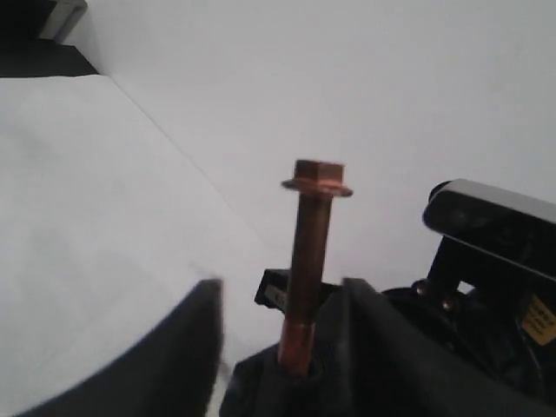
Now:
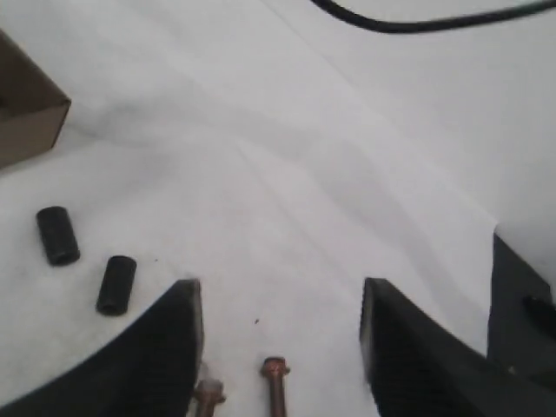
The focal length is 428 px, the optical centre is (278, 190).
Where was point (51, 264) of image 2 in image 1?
out of view
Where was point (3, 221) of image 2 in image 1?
out of view
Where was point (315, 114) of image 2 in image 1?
[159, 262]
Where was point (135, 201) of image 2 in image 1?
out of view
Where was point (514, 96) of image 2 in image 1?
[336, 246]
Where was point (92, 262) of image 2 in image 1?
out of view
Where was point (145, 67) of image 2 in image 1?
out of view
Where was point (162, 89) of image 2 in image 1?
out of view
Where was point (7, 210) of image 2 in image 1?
out of view
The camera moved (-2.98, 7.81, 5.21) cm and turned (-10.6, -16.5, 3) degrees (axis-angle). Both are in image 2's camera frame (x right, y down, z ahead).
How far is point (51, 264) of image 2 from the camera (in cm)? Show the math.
In image 1: out of view, so can't triangulate
Estimated depth ≈ 24.2 cm
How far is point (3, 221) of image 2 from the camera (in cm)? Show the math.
In image 1: out of view, so can't triangulate
Estimated depth ≈ 24.3 cm
